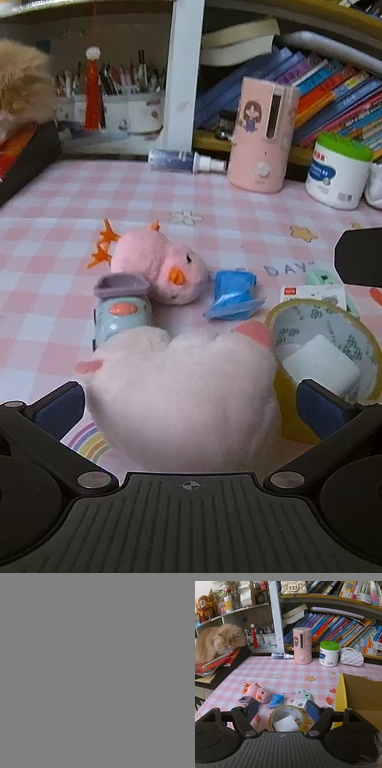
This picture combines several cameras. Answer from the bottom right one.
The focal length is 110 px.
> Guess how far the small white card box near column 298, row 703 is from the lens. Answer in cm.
Approximately 28.8 cm.
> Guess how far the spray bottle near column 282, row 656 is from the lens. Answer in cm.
Approximately 55.3 cm.
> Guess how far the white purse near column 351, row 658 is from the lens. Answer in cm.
Approximately 44.8 cm.
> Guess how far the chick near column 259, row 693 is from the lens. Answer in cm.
Approximately 30.6 cm.
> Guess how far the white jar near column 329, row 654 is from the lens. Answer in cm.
Approximately 44.1 cm.
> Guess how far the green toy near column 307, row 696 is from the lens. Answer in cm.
Approximately 32.1 cm.
